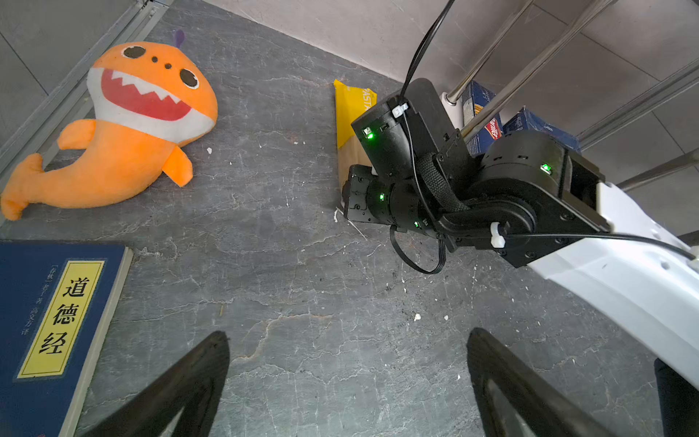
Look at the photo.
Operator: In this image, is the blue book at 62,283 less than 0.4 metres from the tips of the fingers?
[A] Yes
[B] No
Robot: [A]
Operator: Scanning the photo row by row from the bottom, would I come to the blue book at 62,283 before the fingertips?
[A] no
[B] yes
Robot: [A]
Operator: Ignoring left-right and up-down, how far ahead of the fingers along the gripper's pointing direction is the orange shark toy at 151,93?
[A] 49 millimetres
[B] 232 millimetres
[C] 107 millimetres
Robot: [B]
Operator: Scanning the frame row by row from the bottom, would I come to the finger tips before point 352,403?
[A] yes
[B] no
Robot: [B]
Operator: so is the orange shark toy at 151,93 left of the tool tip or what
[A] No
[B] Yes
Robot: [B]
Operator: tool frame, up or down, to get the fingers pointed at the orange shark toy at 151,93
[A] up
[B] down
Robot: [A]
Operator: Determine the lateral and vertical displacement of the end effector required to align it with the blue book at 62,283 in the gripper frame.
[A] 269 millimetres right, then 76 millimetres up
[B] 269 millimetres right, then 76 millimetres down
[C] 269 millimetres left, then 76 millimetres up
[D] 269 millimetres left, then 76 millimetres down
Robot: [D]
